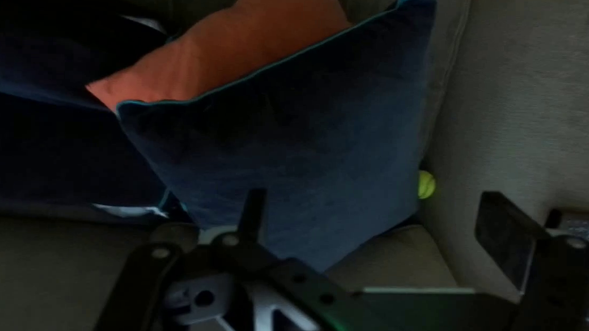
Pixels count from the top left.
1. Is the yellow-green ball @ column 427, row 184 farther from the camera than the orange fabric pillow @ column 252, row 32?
Yes.
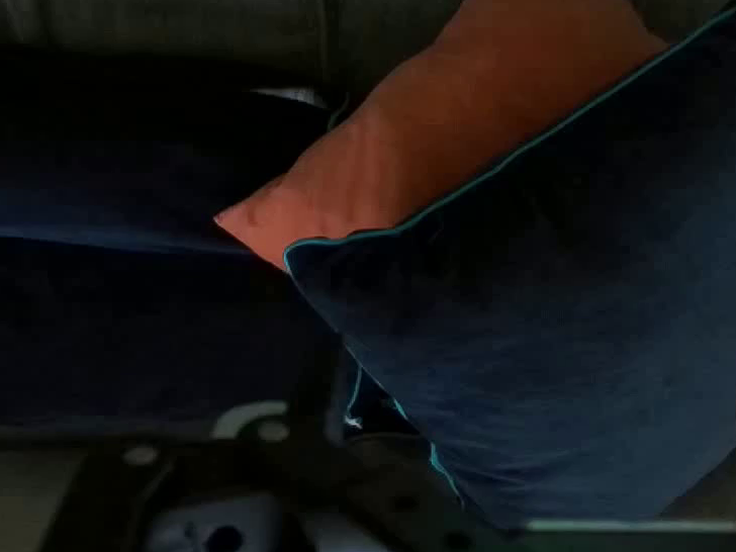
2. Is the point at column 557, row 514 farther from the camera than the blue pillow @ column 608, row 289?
Yes.
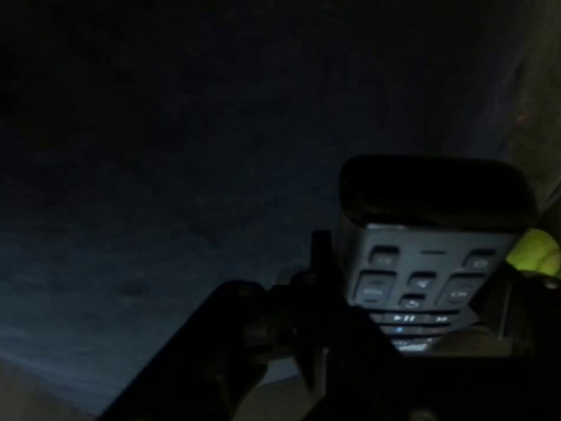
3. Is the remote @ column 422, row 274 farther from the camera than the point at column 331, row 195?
No.
